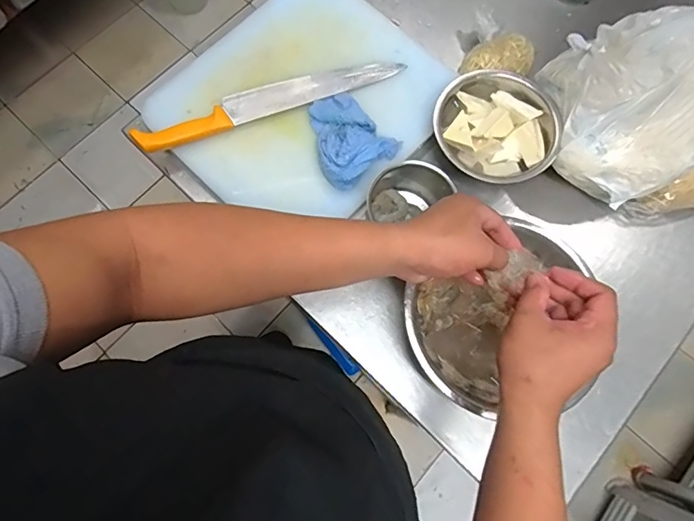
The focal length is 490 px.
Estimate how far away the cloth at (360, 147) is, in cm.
70.3
